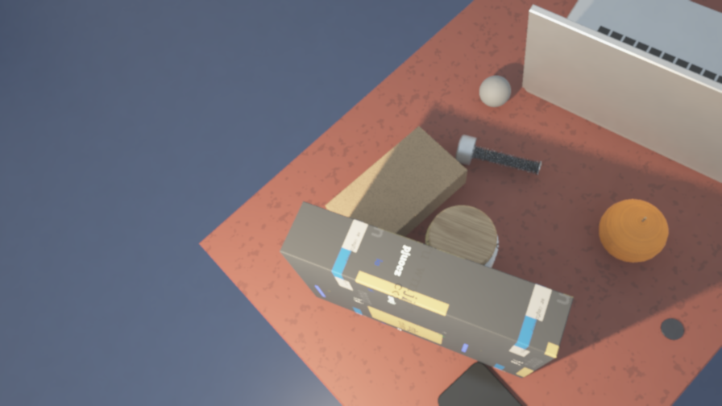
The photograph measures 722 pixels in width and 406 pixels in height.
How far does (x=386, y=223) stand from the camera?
2.408ft

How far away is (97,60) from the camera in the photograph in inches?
77.94

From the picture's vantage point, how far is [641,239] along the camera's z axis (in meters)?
0.670

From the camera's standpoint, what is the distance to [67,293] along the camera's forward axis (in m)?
1.677

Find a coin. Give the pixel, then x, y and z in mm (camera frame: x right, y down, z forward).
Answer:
[672, 329], at (368, 149, 691)

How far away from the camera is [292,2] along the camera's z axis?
1.982m

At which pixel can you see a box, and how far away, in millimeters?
(427,291), 536 millimeters

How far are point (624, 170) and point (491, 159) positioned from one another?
0.176 metres

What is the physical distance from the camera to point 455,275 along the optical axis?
538 mm

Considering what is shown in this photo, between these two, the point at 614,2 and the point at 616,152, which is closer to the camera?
the point at 616,152

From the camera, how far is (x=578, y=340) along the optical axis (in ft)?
2.294

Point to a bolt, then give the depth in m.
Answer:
[486,155], 0.771 m

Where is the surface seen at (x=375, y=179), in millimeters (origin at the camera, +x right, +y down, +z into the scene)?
(18, -31, 758)

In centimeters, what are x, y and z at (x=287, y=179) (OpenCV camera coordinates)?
(-10.3, -3.3, 82.0)

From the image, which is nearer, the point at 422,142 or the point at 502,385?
the point at 502,385

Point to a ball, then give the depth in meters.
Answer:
[495,91], 0.791 meters

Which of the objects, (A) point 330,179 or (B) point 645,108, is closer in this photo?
(B) point 645,108

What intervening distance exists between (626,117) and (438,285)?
369mm

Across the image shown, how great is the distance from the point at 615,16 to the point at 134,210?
55.71 inches

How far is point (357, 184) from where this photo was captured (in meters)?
0.758

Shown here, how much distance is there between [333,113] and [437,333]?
4.112 ft
